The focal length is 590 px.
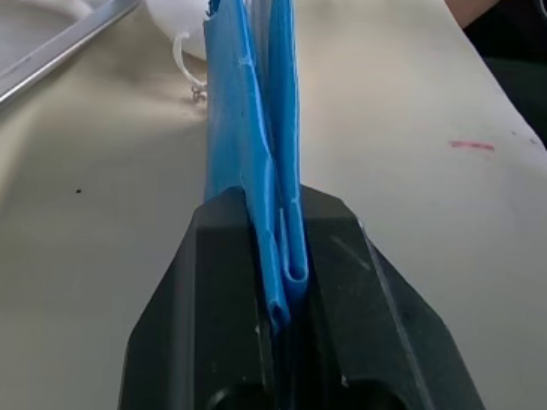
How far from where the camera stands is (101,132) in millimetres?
218

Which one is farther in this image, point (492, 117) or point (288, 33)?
point (492, 117)

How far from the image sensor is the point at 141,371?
62 mm

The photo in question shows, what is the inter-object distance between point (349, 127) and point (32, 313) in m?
0.160

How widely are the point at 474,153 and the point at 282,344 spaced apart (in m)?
0.220

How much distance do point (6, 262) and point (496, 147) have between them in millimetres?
213

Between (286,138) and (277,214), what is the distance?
0.047ft

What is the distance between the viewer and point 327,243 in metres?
0.073

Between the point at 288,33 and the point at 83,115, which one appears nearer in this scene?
the point at 288,33

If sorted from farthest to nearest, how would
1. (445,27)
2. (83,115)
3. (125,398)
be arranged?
(445,27) > (83,115) > (125,398)

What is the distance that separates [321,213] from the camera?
3.07 inches

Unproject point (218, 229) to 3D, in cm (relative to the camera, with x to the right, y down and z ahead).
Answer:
(-0.7, 0.3, 7.4)

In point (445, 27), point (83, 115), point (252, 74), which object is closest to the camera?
point (252, 74)

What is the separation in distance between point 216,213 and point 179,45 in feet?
0.595

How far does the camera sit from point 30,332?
14.8 centimetres

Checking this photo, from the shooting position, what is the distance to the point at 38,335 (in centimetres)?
14.7

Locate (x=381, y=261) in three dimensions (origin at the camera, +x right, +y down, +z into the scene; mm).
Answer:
(13, 7, 73)

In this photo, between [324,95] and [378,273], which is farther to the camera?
[324,95]

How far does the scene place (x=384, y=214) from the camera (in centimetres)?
21.9

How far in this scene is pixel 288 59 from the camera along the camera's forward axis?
3.88 inches

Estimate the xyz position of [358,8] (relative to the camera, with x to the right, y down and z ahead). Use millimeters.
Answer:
(56, -129, 384)

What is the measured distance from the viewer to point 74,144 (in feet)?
0.686

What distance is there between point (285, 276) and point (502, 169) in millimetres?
216
